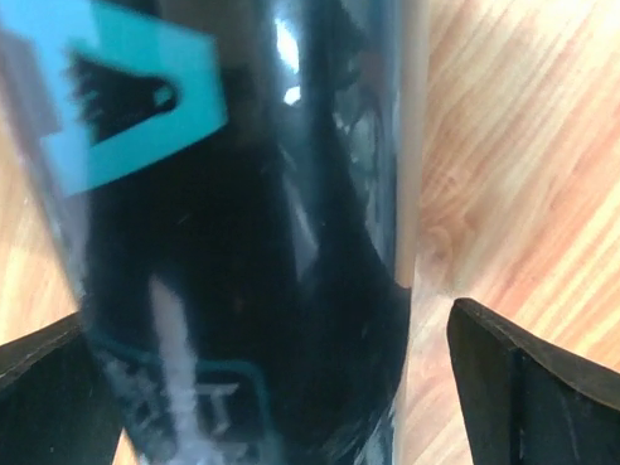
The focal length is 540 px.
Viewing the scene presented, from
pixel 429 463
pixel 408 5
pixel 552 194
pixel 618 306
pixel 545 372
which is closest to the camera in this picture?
pixel 545 372

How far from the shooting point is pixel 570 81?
0.120 metres

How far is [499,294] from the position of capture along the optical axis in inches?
6.10

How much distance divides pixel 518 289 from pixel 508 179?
0.120ft

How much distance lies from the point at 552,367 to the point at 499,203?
0.057 m

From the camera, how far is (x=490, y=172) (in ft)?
0.438

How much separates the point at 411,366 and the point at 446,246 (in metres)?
0.047

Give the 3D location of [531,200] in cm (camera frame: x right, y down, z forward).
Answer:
(5.7, -0.8, 13.8)

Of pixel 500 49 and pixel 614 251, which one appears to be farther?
pixel 614 251

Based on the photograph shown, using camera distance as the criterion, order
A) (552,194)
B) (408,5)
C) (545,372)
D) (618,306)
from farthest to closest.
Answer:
(618,306) > (552,194) > (408,5) > (545,372)

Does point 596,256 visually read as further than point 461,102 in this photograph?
Yes

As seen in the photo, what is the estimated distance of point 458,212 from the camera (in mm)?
140

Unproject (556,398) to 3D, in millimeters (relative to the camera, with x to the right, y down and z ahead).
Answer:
(37, 25, 81)

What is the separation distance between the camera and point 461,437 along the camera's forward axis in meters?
0.193

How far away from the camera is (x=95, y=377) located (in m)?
0.115

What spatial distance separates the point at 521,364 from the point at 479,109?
0.060 m

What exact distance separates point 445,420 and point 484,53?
4.98 inches

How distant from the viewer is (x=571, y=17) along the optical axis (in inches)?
4.44

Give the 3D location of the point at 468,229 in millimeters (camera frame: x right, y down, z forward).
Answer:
(42, -1, 143)

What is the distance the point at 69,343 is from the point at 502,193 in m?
0.105

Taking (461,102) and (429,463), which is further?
(429,463)

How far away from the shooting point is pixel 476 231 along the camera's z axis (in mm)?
143

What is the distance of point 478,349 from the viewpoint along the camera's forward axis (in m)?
0.120
